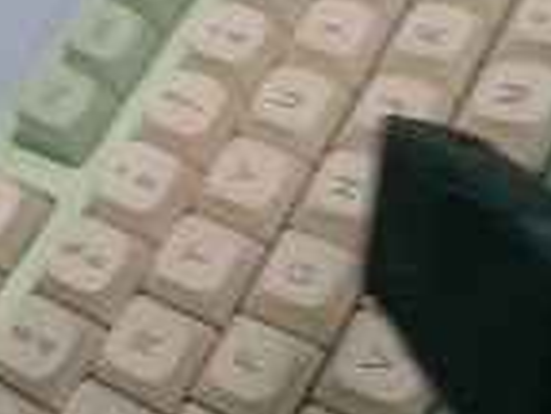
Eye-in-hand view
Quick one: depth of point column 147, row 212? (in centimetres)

15.9 centimetres

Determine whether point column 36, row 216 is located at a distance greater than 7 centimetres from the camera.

yes

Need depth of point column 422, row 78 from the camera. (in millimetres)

172 millimetres

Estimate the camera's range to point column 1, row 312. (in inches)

6.2 inches

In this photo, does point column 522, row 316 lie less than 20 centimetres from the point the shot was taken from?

yes

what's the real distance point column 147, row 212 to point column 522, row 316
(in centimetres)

8.9 centimetres

